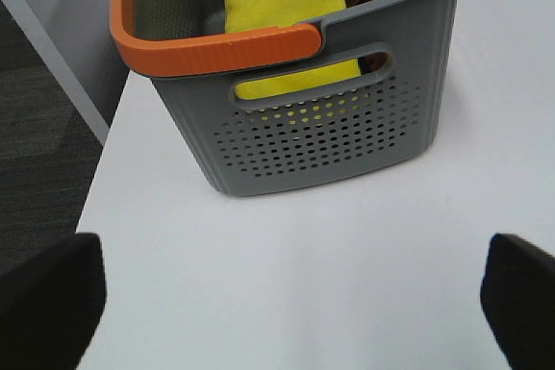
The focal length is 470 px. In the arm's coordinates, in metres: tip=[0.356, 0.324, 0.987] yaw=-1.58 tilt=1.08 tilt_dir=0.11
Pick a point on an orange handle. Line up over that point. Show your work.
Orange handle: at (222, 51)
Where the gripper would land: below the image
Error right in the image: about -0.058 m
Error up in the image: about 0.174 m
Image right, in the arm's axes = (cos(yaw), sin(yaw)) = (cos(-1.58), sin(-1.58)) = (-0.009, -1.000)
Image up, in the arm's axes = (-sin(yaw), cos(yaw)) = (1.000, -0.009)
Move = error right * image right + error up * image up = -0.058 * (-0.009, -1.000) + 0.174 * (1.000, -0.009) = (0.175, 0.056) m
New position = tip + move = (0.356, 0.324) + (0.175, 0.056) = (0.531, 0.380) m
Length of the move = sqrt(0.175^2 + 0.056^2) = 0.184 m
Lined up before the move (within 0.02 m)? 0.184 >= 0.02, so no
